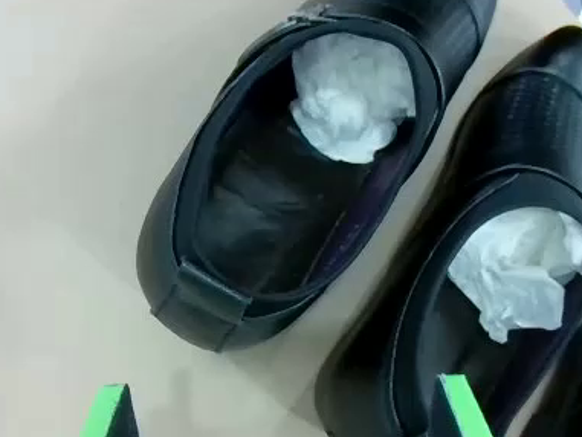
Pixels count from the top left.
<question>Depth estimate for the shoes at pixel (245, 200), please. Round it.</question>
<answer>23 centimeters</answer>
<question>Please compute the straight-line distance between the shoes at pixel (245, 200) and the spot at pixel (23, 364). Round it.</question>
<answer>13 centimeters</answer>
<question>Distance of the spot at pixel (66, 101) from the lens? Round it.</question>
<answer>26 centimeters</answer>
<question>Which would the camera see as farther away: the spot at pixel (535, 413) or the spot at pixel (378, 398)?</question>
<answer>the spot at pixel (535, 413)</answer>
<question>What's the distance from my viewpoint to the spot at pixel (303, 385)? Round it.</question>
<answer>25 centimeters</answer>
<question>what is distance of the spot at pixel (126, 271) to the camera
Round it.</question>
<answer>25 centimeters</answer>
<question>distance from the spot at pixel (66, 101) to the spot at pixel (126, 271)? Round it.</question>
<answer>9 centimeters</answer>
